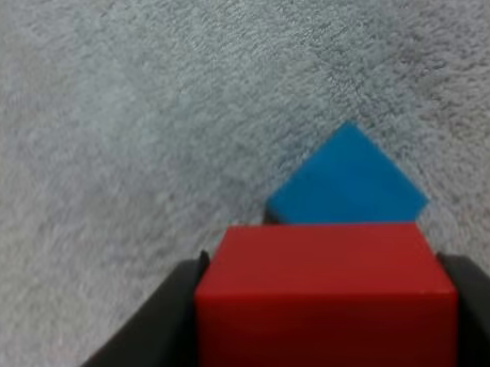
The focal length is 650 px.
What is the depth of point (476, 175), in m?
0.264
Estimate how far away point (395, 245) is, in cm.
11.4
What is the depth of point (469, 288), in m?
0.095
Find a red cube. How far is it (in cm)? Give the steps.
Position in the image: (338, 294)
Edges: (195, 295), (456, 295)
Apparent size = 456 − 195 = 261 px
True size ≈ 3.7 cm
Distance = focal length × true size ÷ apparent size = 650 × 3.7 ÷ 261 = 9.2 cm
